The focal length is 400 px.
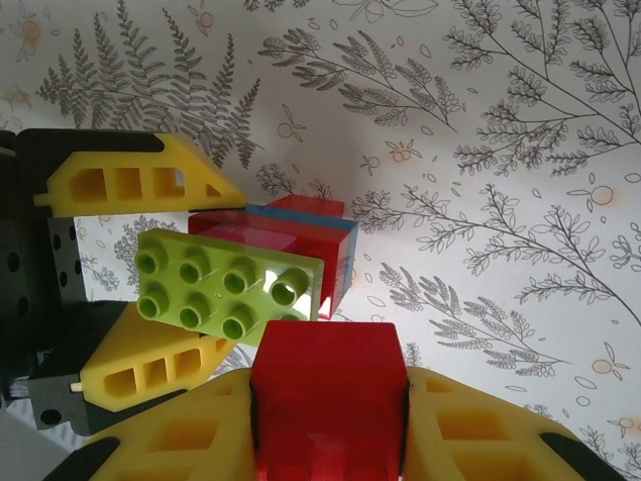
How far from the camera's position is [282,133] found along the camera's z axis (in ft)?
0.716

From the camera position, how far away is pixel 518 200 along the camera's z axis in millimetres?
193

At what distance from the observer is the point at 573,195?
0.185m

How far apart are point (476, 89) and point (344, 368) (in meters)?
0.160

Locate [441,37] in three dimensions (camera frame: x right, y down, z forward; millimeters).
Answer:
(57, -96, 184)

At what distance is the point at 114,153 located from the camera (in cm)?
12.4

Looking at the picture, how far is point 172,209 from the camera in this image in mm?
137

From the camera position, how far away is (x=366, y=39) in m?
0.194

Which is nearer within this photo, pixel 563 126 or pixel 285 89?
pixel 563 126

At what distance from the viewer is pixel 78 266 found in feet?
0.587

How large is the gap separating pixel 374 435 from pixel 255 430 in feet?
0.080

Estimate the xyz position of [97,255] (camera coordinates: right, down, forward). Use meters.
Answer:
(-0.159, 0.010, 0.280)

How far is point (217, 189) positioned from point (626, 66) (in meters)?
0.180

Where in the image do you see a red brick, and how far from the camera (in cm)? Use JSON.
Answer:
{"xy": [328, 387], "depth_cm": 8.0}

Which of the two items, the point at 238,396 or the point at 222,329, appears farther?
the point at 222,329

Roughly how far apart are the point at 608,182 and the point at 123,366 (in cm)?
21.9

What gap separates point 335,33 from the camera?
0.647 ft

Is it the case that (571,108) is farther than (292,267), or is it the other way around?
(571,108)
